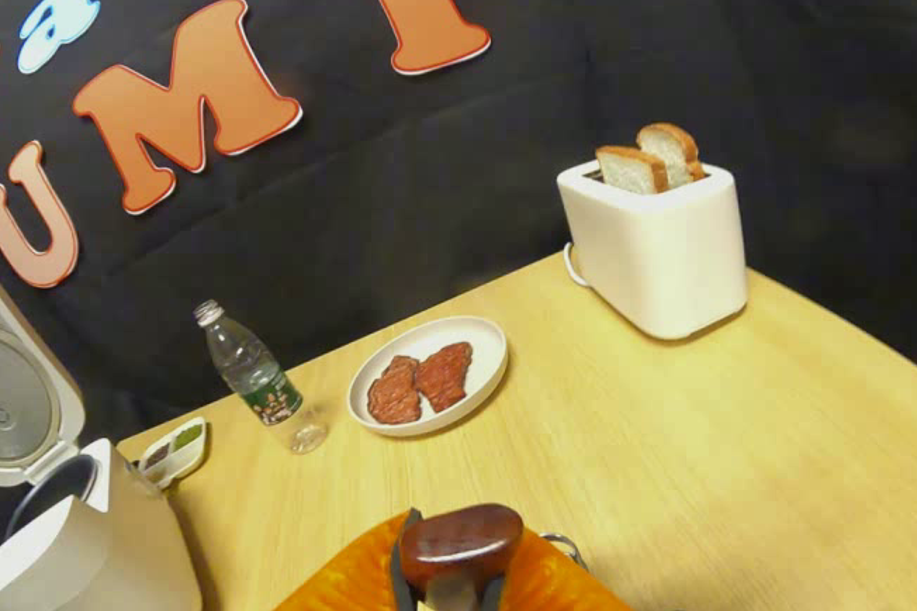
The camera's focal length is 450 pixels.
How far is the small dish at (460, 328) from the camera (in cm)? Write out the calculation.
Real span ≈ 19.9 cm
Edges: (353, 416), (505, 340)
Apparent span = √((505 − 353)² + (416 − 340)²) = 170 px
Distance = focal length × real span / apparent span = 450 × 19.9 / 170 = 52.7 cm
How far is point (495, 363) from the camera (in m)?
0.477
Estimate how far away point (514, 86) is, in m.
0.606
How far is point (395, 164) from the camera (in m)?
0.647
